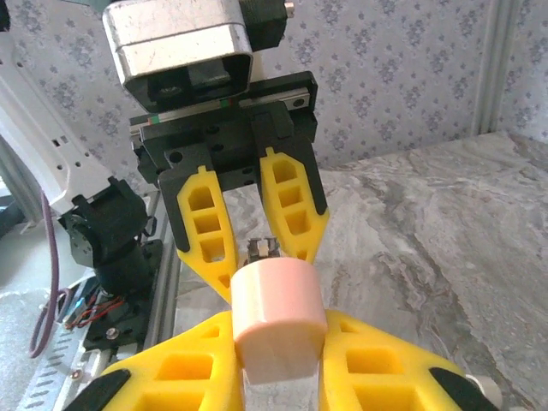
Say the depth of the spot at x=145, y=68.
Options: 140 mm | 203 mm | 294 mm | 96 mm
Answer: 96 mm
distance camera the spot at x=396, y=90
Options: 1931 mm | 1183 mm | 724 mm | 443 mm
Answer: 724 mm
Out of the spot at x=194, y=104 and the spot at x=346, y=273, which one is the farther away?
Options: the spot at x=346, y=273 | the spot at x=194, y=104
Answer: the spot at x=346, y=273
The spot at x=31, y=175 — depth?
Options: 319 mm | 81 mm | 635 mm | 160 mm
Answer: 635 mm
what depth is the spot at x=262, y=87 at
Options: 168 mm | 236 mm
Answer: 168 mm
